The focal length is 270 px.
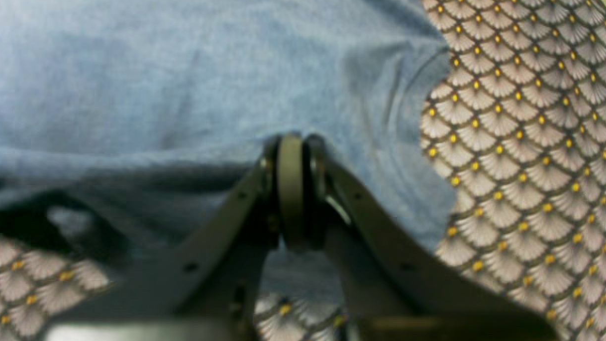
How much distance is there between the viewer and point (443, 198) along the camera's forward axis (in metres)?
0.21

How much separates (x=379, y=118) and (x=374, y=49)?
69 millimetres

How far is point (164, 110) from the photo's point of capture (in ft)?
0.73

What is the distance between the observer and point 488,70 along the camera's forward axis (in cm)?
25.7

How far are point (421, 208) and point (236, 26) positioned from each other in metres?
0.23

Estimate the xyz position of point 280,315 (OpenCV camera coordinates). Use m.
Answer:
(-0.015, 0.097, 0.181)

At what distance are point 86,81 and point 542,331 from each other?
0.30m

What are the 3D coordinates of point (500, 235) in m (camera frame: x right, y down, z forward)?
(0.152, 0.050, 0.209)

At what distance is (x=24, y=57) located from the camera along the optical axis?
228 mm

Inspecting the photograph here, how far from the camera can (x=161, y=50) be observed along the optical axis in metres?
0.24

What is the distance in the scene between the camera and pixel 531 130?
23.9cm

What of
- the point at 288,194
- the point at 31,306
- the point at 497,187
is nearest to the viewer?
the point at 288,194

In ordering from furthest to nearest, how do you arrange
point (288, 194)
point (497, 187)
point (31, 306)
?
1. point (497, 187)
2. point (31, 306)
3. point (288, 194)

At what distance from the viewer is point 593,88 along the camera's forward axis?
25.2 cm

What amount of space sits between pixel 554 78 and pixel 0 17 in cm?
51.5

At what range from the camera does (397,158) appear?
222 millimetres

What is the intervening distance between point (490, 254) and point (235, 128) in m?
0.22

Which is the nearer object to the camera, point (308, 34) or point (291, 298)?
point (291, 298)

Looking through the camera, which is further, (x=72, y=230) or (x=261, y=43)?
(x=261, y=43)

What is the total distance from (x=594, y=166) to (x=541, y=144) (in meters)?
0.05

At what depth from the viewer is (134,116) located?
0.716 ft

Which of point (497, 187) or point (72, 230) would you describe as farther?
point (497, 187)

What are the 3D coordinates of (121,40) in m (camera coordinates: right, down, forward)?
(-0.160, -0.114, 0.239)
